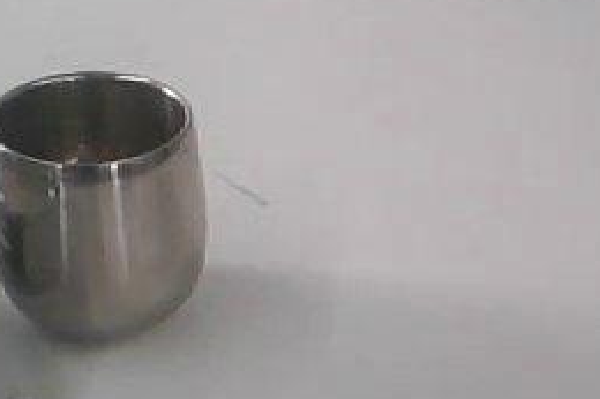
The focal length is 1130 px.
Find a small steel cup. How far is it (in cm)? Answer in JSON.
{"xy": [98, 224], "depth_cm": 38.5}
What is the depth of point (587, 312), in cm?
45.1
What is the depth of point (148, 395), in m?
0.404
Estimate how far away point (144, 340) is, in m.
0.429
